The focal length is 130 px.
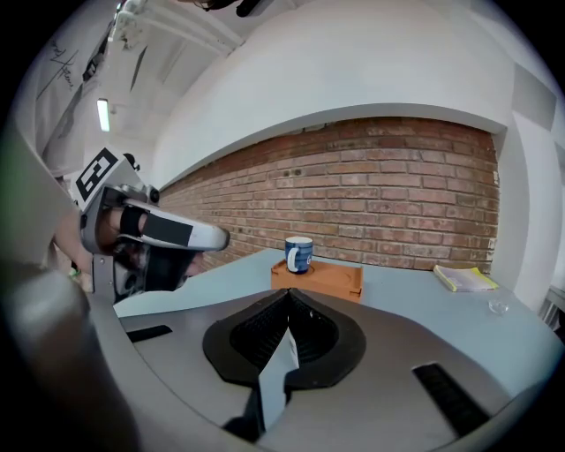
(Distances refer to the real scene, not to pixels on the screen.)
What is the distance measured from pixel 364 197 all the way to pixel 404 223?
0.681 ft

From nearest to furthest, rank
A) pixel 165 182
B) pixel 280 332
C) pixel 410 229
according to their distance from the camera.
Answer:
pixel 280 332, pixel 410 229, pixel 165 182

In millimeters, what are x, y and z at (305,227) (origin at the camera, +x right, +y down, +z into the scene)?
(99, 10, 680)

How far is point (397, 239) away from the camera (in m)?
0.47

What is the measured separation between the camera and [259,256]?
2.172 ft

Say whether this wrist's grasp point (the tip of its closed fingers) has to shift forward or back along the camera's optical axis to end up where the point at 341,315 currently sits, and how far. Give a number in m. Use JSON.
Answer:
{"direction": "back", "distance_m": 0.047}

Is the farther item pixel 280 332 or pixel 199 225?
pixel 199 225

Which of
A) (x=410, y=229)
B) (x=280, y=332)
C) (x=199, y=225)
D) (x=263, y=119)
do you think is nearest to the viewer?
(x=280, y=332)

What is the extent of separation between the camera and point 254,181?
829 mm

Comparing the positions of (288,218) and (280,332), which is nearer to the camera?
(280,332)

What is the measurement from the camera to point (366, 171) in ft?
1.66

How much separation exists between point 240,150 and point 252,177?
0.26 m

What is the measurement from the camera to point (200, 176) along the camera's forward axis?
1.21 metres

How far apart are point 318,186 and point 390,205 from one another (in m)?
0.34

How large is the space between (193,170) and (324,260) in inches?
59.93

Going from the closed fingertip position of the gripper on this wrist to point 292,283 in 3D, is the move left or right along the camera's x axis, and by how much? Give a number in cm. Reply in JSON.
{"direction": "right", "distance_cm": 2.3}

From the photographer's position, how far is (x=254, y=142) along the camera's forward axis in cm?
74.1

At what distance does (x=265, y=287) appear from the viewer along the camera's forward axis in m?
0.40

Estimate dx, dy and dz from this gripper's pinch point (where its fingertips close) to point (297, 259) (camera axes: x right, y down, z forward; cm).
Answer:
(3.3, 3.2, 22.2)

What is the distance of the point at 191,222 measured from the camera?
4.07 inches

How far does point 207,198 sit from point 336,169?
3.741ft

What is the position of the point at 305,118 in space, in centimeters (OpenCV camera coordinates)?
(8.3, -48.1, 50.4)

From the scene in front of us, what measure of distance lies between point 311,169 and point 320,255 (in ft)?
1.44

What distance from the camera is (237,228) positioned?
3.141 feet

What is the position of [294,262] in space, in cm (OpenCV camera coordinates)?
(2.0, 9.4, 33.1)

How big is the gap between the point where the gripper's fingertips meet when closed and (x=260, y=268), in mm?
448

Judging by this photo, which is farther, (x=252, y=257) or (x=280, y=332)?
(x=252, y=257)
